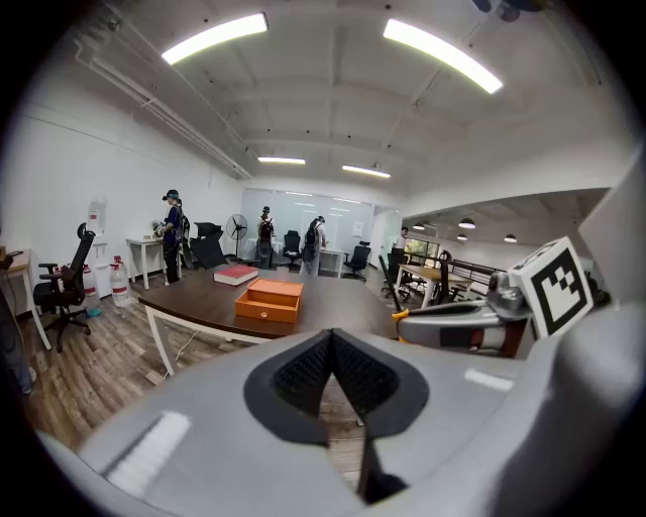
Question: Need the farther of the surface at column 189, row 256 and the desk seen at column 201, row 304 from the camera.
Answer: surface at column 189, row 256

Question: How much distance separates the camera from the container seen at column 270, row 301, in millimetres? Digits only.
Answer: 633

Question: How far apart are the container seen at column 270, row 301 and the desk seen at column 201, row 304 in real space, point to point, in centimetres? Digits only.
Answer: 29.6

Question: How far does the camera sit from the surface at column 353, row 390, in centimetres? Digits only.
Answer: 7.7

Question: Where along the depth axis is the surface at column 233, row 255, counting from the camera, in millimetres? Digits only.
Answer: 4476

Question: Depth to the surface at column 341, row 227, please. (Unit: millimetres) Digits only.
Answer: 4527

